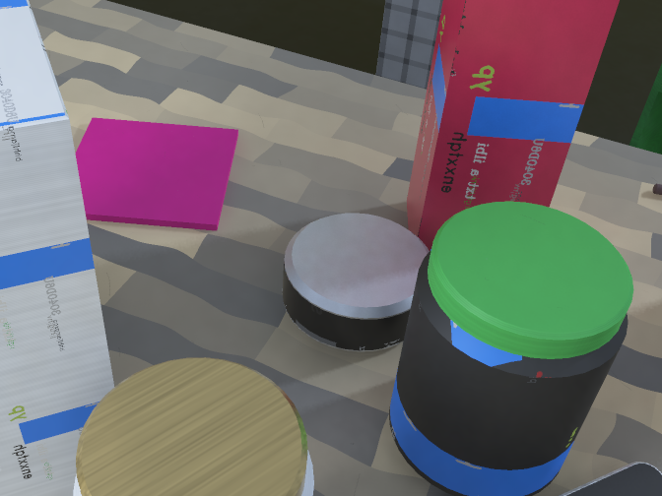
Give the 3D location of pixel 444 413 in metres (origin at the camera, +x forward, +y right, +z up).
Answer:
(0.344, 0.049, -0.071)

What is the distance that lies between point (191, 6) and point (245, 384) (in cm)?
234.0

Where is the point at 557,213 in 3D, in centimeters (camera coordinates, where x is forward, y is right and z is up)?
(35.4, 9.9, 1.5)

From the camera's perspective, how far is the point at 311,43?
7.575 ft

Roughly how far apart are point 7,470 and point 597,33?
0.323m

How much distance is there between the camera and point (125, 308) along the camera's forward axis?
451mm

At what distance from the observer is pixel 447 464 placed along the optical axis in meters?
0.361

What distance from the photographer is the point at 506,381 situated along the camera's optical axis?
31.4 cm

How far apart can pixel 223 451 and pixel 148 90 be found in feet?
1.434

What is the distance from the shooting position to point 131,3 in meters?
2.417

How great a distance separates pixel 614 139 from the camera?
205.1cm

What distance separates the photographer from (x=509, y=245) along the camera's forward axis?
33.5cm

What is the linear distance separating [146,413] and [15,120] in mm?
100

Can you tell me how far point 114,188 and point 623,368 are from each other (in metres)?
0.330

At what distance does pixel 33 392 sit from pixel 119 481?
0.061 meters

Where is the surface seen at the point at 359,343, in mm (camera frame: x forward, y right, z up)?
(432, 15, -52)

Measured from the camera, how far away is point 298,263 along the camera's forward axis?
1.441 ft

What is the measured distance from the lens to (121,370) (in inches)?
16.47
